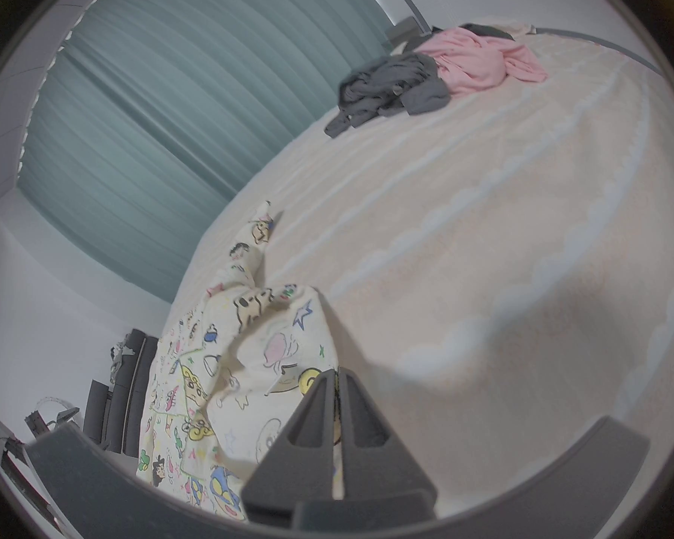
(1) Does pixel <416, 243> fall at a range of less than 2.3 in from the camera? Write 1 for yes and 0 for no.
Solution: 0
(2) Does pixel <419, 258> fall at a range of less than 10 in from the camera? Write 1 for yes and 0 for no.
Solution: 1
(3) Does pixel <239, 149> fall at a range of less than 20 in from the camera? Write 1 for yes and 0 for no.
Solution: 0
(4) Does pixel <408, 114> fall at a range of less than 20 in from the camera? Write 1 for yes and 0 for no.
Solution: 1
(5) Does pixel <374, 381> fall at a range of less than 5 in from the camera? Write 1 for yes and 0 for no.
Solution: 1
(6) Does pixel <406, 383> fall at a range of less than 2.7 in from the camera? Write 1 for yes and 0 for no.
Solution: 0
